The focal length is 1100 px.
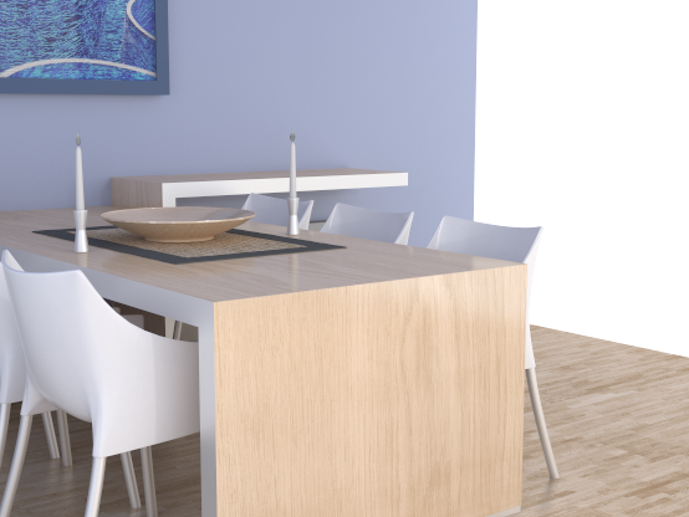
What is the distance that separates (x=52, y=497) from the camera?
3.27 m

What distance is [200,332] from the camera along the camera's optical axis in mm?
2499

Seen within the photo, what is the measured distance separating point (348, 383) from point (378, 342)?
0.43ft

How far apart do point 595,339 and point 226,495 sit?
332cm

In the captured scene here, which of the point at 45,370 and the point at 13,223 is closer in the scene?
the point at 45,370

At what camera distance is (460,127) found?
602cm

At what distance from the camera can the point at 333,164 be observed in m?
5.52

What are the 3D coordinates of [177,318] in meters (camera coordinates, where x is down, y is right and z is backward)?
(0.14, -0.39, -2.58)

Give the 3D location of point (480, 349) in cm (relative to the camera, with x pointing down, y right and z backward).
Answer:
(25, 37, -297)

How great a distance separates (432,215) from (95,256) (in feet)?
9.95

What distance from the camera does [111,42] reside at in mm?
4658

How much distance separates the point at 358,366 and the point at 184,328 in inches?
95.1

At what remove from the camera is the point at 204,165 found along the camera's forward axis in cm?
507

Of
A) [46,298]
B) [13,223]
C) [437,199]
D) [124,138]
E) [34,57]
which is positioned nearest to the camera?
[46,298]

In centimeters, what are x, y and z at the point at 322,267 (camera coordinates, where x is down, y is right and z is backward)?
(3, -6, -296)

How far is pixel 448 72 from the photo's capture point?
5.92 meters

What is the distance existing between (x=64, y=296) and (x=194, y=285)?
13.3 inches

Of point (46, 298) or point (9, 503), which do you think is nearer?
point (46, 298)

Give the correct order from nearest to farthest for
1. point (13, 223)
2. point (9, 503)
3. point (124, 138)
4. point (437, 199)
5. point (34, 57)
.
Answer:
1. point (9, 503)
2. point (13, 223)
3. point (34, 57)
4. point (124, 138)
5. point (437, 199)

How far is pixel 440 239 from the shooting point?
143 inches

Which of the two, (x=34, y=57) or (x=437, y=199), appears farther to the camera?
(x=437, y=199)

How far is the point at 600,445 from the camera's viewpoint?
3758 mm

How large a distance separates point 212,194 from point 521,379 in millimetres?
1923
